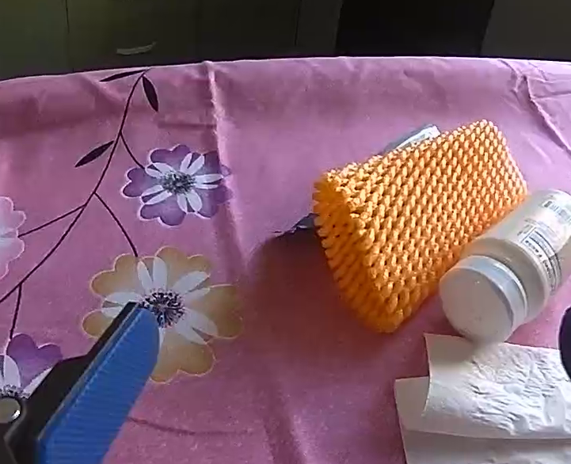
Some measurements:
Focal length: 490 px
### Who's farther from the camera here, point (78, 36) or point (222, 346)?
Point (78, 36).

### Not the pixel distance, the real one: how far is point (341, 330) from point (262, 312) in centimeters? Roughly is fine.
4cm.

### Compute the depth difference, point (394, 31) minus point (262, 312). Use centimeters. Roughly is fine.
104cm.

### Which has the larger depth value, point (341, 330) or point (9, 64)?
Point (9, 64).

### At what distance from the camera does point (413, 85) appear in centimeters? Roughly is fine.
34cm.

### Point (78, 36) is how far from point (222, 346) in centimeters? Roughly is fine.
152cm.

